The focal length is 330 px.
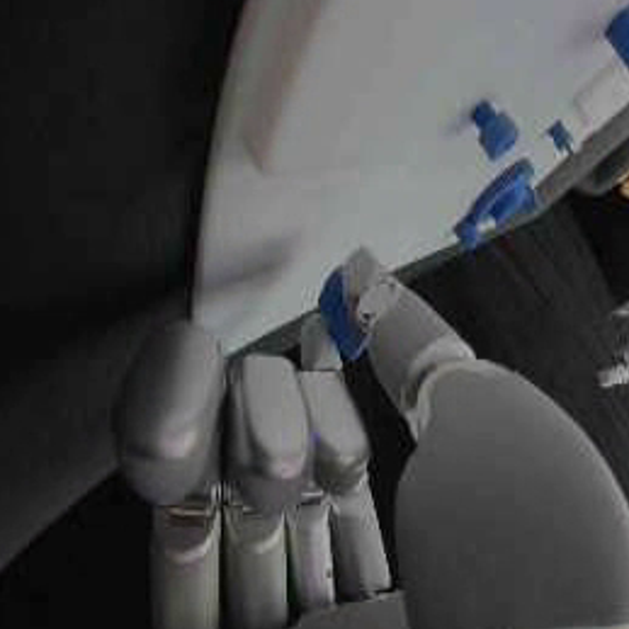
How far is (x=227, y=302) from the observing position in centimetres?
13.6

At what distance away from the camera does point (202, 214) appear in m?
0.093

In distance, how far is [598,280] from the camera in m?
1.631

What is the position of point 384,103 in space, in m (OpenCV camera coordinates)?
(0.015, -0.041, 0.073)

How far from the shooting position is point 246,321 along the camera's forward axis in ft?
0.542

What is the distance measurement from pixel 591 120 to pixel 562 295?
4.846 feet

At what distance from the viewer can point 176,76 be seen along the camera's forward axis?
62mm

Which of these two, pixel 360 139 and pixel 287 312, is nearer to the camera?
pixel 360 139

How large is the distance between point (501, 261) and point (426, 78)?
1.317m

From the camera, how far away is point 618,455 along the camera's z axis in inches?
40.87

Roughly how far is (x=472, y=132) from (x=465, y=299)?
980 mm

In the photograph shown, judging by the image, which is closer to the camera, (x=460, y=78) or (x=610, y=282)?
(x=460, y=78)

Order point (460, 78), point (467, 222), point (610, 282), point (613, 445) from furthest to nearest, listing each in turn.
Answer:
point (610, 282) > point (613, 445) > point (467, 222) > point (460, 78)

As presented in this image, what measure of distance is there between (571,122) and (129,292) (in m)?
0.303

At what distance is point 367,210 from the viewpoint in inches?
5.93

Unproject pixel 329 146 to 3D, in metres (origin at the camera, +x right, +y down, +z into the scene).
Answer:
(0.002, -0.032, 0.076)

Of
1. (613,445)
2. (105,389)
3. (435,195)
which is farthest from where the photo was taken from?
(613,445)

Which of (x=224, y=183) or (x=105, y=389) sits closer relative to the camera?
(x=224, y=183)

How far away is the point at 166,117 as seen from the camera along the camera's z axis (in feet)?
0.223

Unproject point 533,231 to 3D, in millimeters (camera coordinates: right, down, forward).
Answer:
(1058, -384, 1402)

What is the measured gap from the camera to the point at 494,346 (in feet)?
3.153

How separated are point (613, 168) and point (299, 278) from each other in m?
1.405

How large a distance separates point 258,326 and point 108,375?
0.083m
